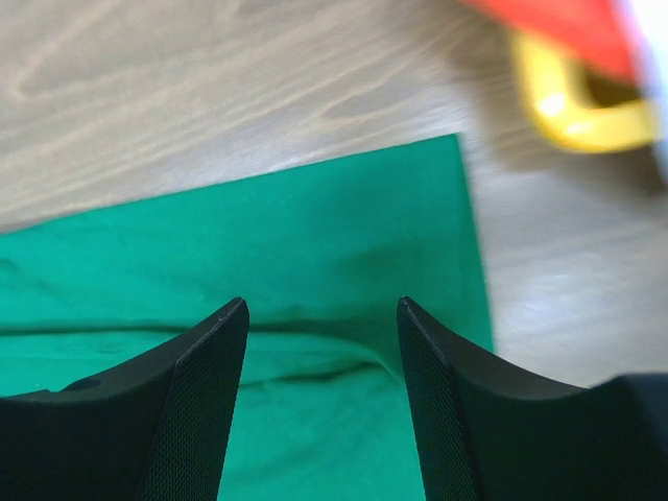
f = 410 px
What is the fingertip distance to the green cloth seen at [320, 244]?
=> approximately 5.5 centimetres
